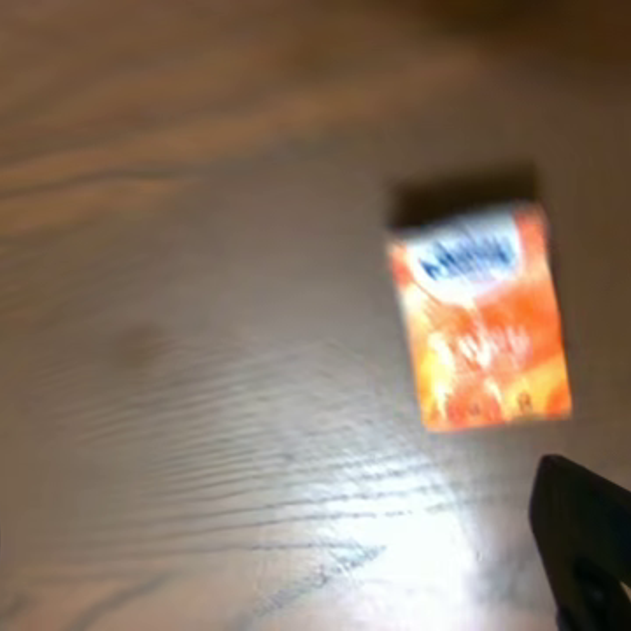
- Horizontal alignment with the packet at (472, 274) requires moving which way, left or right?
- Right.
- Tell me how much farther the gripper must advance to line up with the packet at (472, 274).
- About 107 mm.
